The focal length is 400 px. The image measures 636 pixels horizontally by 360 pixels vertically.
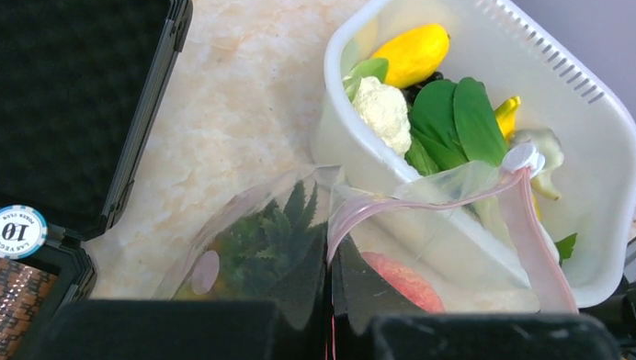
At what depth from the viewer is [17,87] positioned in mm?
301

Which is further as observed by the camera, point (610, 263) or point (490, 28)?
point (490, 28)

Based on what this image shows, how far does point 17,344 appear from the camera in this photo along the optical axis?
279 millimetres

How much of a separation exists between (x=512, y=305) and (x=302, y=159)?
0.312 meters

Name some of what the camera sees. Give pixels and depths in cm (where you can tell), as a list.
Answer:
- pink zipper (437,202)
- mango (411,54): 47.0 cm

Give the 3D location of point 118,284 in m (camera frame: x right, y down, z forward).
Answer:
(-0.178, 0.093, 0.358)

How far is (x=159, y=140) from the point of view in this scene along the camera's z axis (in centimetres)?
41.8

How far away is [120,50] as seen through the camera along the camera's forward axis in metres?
0.297

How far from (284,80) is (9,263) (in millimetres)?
329

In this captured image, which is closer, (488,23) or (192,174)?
(192,174)

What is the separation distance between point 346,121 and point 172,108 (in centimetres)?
21.9

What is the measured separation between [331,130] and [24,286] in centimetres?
26.6

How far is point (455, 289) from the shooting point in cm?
45.7

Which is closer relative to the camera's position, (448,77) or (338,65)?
(338,65)

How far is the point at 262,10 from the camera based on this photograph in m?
0.524

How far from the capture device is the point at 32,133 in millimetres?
309

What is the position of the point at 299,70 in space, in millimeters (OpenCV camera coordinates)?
(-23, -139, 507)

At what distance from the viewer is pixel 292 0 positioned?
547mm
